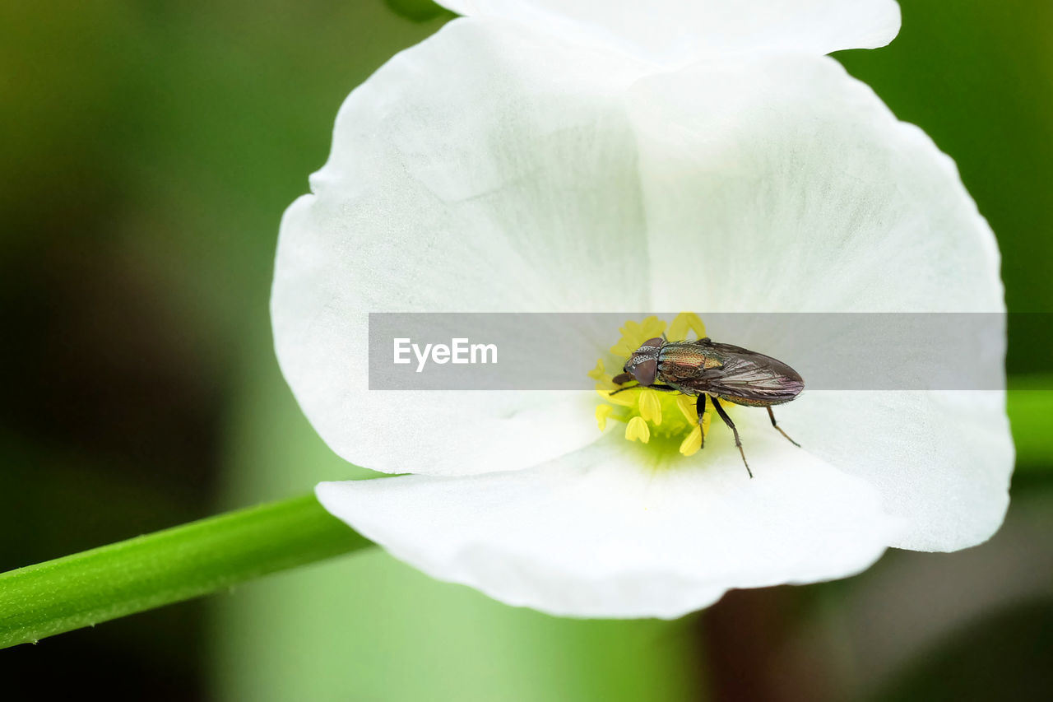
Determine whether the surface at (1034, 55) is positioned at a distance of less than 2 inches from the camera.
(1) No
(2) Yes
1
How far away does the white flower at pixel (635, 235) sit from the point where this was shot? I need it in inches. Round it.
3 inches
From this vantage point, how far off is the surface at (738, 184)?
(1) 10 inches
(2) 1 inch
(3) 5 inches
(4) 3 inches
4
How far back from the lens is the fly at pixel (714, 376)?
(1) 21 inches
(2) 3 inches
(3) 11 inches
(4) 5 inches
2
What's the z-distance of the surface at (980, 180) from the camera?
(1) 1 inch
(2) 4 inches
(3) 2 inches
2
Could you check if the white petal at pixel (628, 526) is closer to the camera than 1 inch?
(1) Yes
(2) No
2
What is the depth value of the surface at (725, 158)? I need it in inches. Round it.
3 inches
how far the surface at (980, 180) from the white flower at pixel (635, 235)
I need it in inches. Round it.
1 inch
